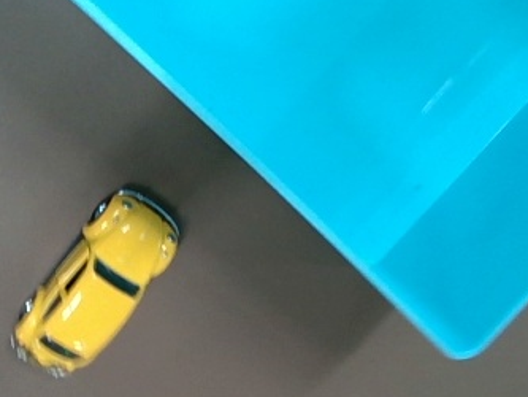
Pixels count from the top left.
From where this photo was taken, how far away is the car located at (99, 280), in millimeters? 325
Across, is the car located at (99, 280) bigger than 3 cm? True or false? True.
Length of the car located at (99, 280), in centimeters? 11
